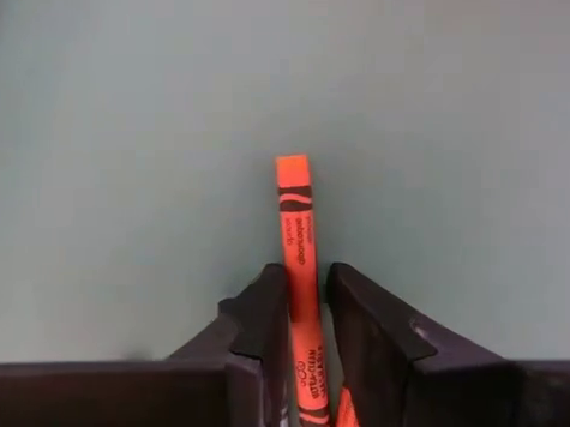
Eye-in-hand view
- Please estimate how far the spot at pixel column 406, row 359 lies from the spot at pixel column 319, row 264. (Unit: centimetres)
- I get 4.4cm.
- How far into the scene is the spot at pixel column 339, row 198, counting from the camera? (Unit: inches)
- Looks like 3.9in.
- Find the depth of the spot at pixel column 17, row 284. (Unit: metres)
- The spot at pixel column 17, row 284 sits about 0.105m away.
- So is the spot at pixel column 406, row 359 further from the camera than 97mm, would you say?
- nope
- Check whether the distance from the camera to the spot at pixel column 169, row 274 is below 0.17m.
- yep
